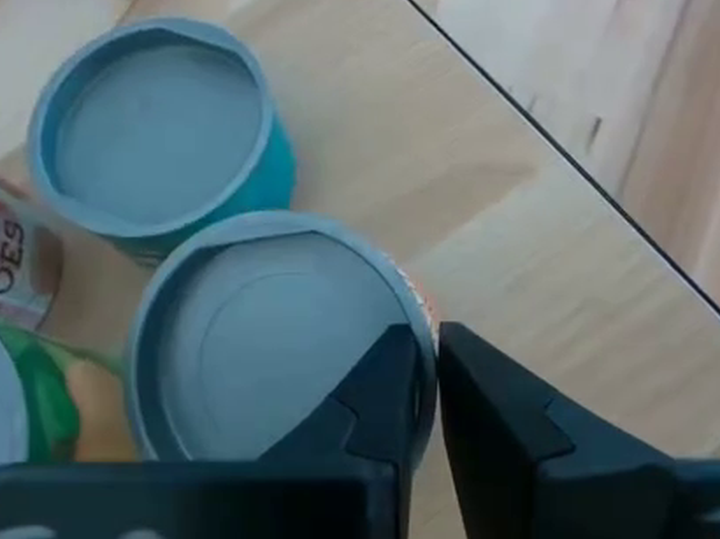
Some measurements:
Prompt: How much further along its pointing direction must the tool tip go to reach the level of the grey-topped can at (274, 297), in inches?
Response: 0.3

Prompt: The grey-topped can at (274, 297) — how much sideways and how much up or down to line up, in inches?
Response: left by 1.2, then up by 0.3

